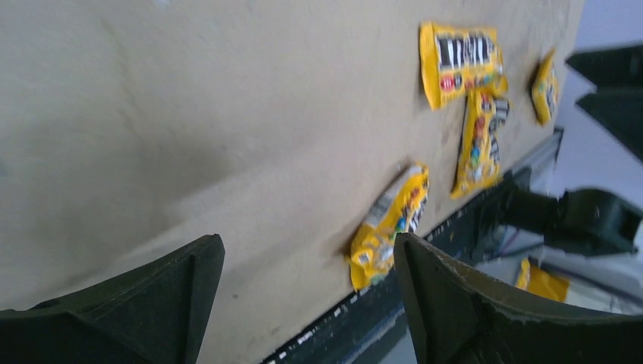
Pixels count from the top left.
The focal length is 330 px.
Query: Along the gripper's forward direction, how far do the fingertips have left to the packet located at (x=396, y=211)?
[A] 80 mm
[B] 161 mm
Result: A
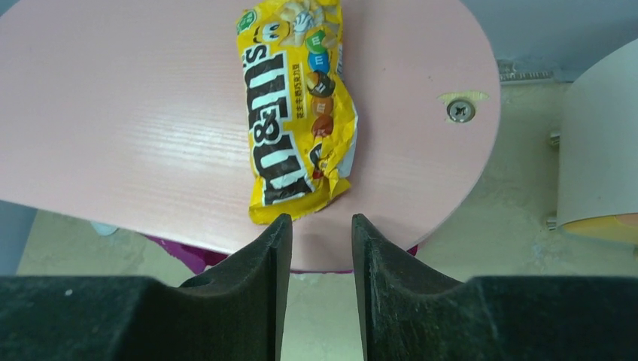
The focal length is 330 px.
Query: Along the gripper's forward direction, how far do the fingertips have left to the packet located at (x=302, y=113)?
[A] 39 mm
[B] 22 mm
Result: A
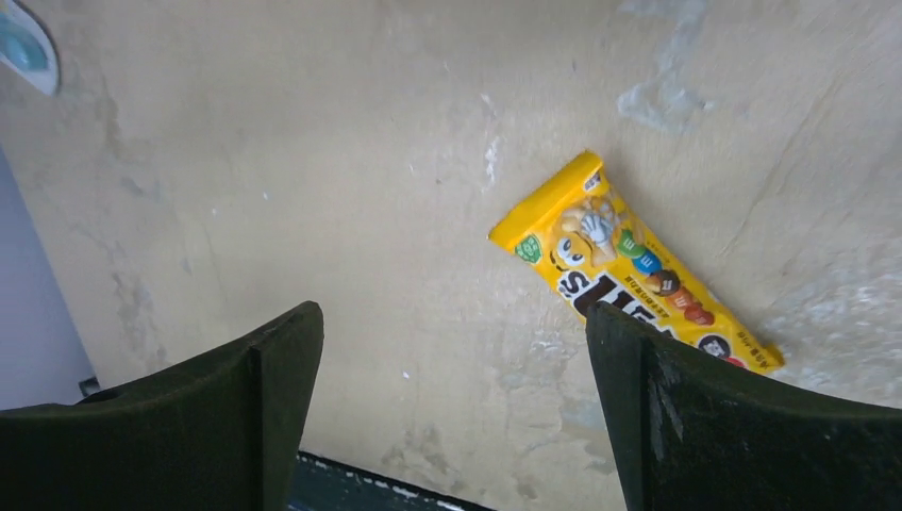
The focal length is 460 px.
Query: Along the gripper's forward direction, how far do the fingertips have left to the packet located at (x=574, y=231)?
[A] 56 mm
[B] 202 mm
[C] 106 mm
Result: A
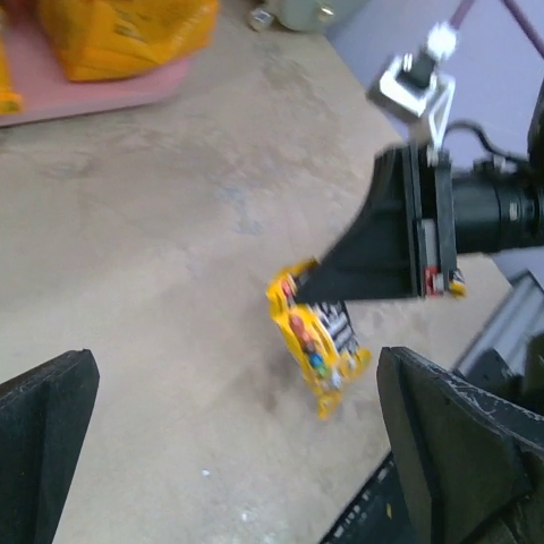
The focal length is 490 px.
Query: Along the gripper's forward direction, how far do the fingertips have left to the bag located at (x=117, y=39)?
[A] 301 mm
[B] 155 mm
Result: A
